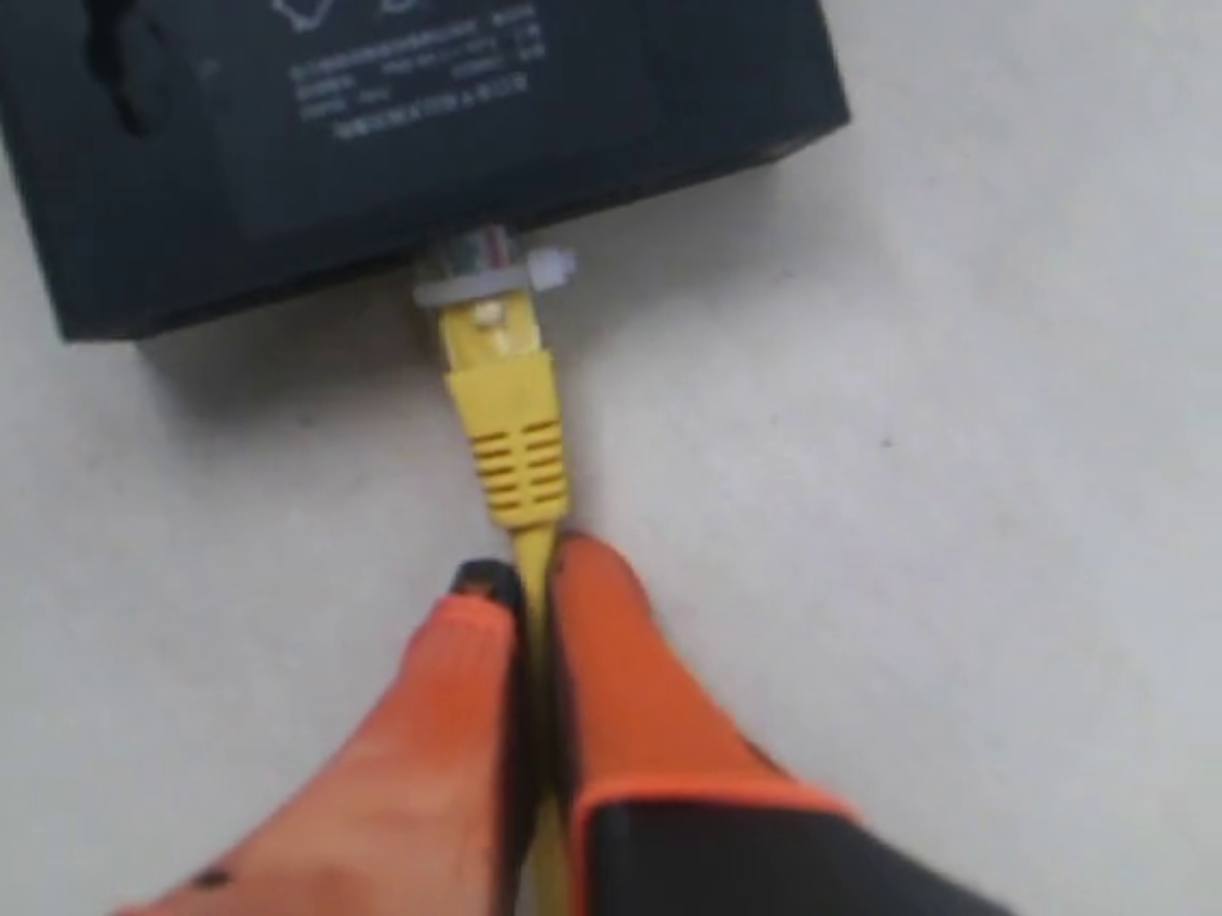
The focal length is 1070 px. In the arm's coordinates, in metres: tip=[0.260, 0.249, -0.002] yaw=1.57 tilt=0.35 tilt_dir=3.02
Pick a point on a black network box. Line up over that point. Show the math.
Black network box: pixel (270, 81)
Going straight down, the gripper lands at: (533, 633)
Gap right in the image ~ -0.028 m
Gap up in the image ~ 0.059 m
Image right, in the arm's axes = (cos(yaw), sin(yaw)) = (cos(1.57), sin(1.57)) = (0.001, 1.000)
Image up, in the arm's axes = (-sin(yaw), cos(yaw)) = (-1.000, 0.001)
Move = gap right * image right + gap up * image up = -0.028 * (0.001, 1.000) + 0.059 * (-1.000, 0.001) = (-0.059, -0.028) m
Goal = tip + move = (0.260, 0.249) + (-0.059, -0.028) = (0.201, 0.221) m
Length of the move = sqrt((-0.059)**2 + (-0.028)**2) = 0.065 m
Lined up to begin with (within 0.02 m)? 0.065 >= 0.02, so no
